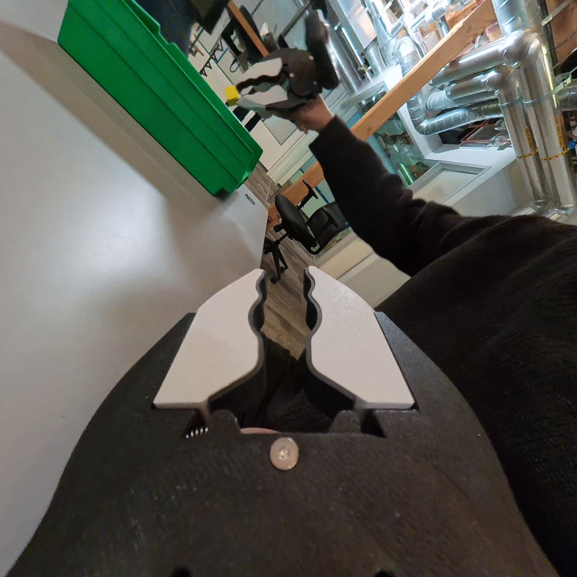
how much further is the wooden beam seen at 421,74 than the spot at pixel 441,246 from the cam
A) 4780 mm
B) 3058 mm
C) 1956 mm
C) 1956 mm
Please tell me whether the white table seen at 78,234 or the black office chair seen at 299,224 is farther from the camera.
A) the white table
B) the black office chair
B) the black office chair
Guess how far the spot at pixel 446,448 is from the lens.
A) 31 mm
B) 18 mm
C) 54 mm
C) 54 mm
Tell which is farther away: the spot at pixel 271,70 or the spot at pixel 343,542.
A) the spot at pixel 271,70
B) the spot at pixel 343,542
A) the spot at pixel 271,70
Which one is deeper in the image, the spot at pixel 207,350 or the spot at pixel 314,242?
A) the spot at pixel 314,242
B) the spot at pixel 207,350
A) the spot at pixel 314,242
please estimate depth for the spot at pixel 565,6
A) 1248 mm
B) 829 mm
C) 1879 mm
C) 1879 mm
